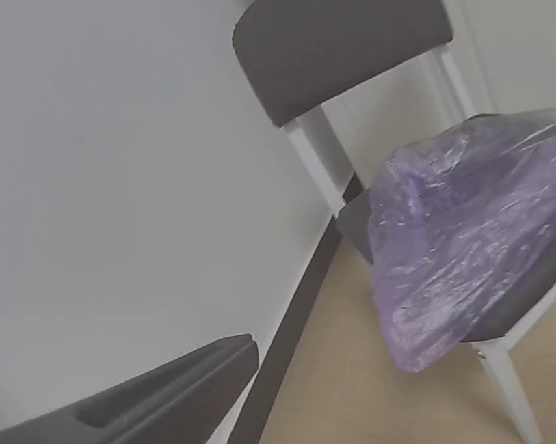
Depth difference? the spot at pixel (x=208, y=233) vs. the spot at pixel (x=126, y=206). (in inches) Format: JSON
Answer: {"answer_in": 5.7}
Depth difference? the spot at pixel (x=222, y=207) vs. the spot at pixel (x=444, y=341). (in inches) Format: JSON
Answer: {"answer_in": 27.1}
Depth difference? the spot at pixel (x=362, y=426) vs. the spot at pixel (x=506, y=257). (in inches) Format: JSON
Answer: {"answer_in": 17.9}
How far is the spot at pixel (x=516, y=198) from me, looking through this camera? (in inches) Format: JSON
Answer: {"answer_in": 12.1}
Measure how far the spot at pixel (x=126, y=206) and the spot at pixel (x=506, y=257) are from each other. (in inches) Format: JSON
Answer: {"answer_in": 28.4}
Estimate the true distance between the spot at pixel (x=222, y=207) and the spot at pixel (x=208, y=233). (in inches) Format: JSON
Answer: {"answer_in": 3.3}
